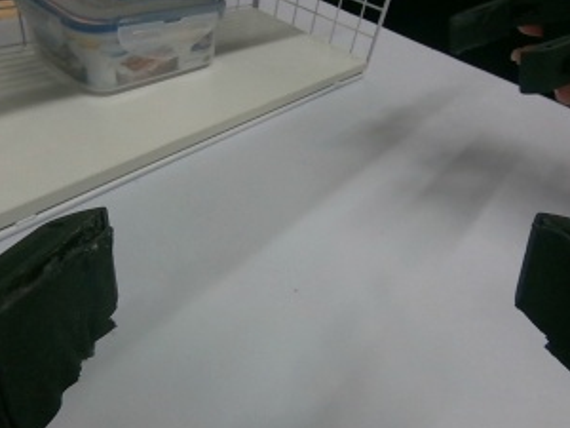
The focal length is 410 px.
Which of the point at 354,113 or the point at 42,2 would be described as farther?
the point at 354,113

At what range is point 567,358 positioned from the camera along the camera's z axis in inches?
3.13

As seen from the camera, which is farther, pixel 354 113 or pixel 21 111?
pixel 354 113

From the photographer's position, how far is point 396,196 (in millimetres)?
280

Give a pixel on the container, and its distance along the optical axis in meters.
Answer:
[114,29], 0.243 meters

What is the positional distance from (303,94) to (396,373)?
239mm

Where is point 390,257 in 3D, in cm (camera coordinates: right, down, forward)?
(6.0, 2.5, 23.6)

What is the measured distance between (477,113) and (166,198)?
32.7 cm

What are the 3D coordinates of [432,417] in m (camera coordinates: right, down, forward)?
(0.061, 0.084, 0.171)

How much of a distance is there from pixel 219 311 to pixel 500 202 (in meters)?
0.224

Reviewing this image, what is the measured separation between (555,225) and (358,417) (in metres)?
0.117

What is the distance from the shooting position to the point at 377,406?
170 mm

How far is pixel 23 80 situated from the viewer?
266 millimetres

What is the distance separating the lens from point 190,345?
0.174 m

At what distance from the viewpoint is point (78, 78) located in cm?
26.8

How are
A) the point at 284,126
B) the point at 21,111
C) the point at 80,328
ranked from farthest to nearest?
the point at 284,126
the point at 21,111
the point at 80,328

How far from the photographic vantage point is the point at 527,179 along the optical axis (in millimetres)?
333

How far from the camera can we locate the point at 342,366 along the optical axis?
0.592 feet
